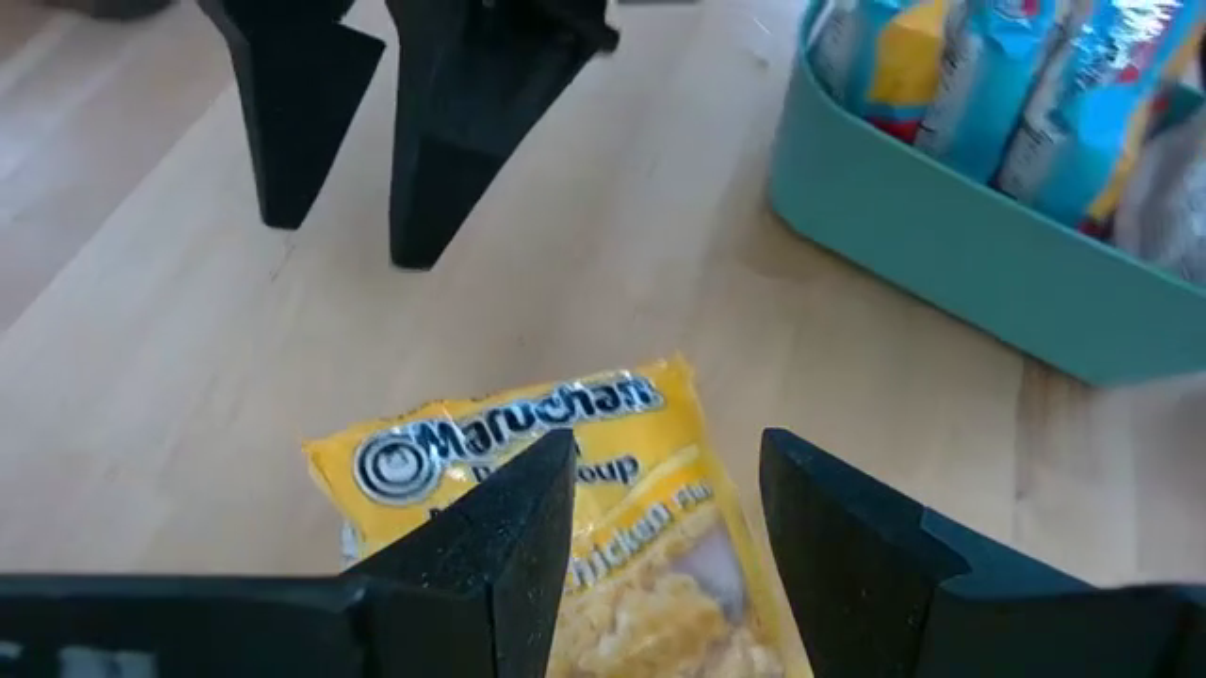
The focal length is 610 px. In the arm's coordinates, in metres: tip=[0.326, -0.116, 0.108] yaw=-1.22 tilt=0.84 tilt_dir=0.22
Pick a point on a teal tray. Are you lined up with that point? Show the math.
Teal tray: pixel (1075, 302)
Where the gripper would land if it went straight down: (592, 553)
Gap right in the picture: about 0.159 m
Gap up in the picture: about 0.076 m
Picture right, in the arm's axes = (cos(yaw), sin(yaw)) = (cos(-1.22), sin(-1.22)) = (0.344, -0.939)
Picture up, in the arm's axes = (-sin(yaw), cos(yaw)) = (0.939, 0.344)
Move = gap right * picture right + gap up * picture up = 0.159 * (0.344, -0.939) + 0.076 * (0.939, 0.344) = (0.126, -0.123) m
New position = tip + move = (0.326, -0.116) + (0.126, -0.123) = (0.452, -0.239) m
Distance to move = sqrt(0.126^2 + (-0.123)^2) = 0.176 m
Lined up (within 0.02 m)? 0.176 >= 0.02, so no
